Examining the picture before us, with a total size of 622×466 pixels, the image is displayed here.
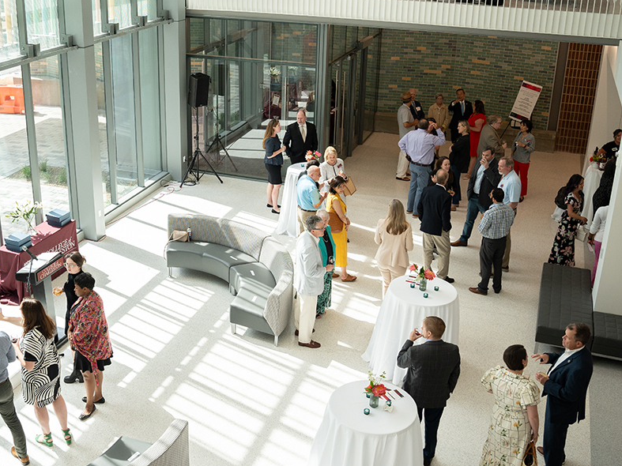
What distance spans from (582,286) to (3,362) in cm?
671

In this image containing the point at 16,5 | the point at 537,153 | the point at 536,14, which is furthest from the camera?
the point at 537,153

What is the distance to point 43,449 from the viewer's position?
6.43 m

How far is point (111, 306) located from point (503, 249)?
493 cm

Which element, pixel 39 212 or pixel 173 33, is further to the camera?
pixel 173 33

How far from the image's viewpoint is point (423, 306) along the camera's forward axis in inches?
286

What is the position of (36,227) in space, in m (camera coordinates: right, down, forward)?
(-3.63, -0.07, 9.30)

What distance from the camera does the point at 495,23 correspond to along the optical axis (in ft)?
35.1

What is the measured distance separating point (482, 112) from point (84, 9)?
7.52 meters

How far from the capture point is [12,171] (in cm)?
900

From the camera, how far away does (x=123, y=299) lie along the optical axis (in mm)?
8974

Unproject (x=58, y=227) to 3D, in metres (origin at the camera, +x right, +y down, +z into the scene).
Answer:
(-3.35, -0.06, 9.35)

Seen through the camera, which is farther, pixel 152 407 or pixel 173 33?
pixel 173 33

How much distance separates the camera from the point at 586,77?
15.2 m

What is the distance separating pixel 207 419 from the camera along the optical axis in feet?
22.9

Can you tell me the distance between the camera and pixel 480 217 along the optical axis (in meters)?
12.4

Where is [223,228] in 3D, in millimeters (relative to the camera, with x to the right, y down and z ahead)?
(-1176, -59, 9600)

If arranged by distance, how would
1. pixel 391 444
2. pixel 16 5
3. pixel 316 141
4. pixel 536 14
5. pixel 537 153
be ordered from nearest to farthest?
pixel 391 444, pixel 16 5, pixel 536 14, pixel 316 141, pixel 537 153

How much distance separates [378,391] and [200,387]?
2.44 meters

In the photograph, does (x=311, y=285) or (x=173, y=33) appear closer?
(x=311, y=285)

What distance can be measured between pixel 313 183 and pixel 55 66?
3.95 metres

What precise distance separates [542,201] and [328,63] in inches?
174

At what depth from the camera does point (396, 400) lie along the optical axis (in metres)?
5.79
